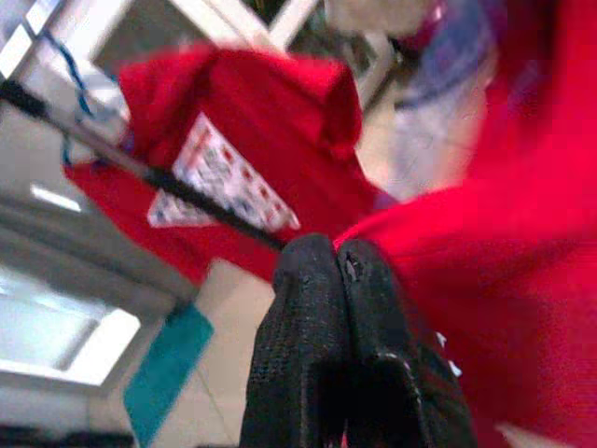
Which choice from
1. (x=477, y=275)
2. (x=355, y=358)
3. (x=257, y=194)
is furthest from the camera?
(x=257, y=194)

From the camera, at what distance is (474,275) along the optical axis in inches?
3.58

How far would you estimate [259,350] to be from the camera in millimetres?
64

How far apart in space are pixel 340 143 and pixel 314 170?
0.220ft

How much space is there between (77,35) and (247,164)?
63.7cm

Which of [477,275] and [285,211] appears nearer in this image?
[477,275]

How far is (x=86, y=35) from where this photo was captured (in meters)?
0.853

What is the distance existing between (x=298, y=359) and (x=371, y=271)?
24 millimetres

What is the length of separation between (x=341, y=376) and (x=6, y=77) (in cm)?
45.2

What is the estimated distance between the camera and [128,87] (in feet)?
1.330

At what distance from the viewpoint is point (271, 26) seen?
1.076m

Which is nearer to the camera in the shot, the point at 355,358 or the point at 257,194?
the point at 355,358

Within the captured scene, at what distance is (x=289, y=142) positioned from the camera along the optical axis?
49.1 cm

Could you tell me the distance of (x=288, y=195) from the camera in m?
0.592

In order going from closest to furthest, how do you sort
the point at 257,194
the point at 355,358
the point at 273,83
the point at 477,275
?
the point at 355,358
the point at 477,275
the point at 273,83
the point at 257,194

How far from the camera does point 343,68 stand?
399mm

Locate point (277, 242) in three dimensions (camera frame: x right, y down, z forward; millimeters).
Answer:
(-42, 31, 690)

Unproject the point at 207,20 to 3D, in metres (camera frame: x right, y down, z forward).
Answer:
(-0.246, -0.543, 0.992)

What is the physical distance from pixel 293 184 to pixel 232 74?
7.95 inches

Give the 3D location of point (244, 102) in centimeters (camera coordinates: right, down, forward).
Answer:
(-6.5, -14.3, 43.7)

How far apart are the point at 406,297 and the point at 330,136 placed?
0.424 m

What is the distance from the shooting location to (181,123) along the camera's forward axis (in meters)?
0.458

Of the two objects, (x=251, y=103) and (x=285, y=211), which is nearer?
(x=251, y=103)
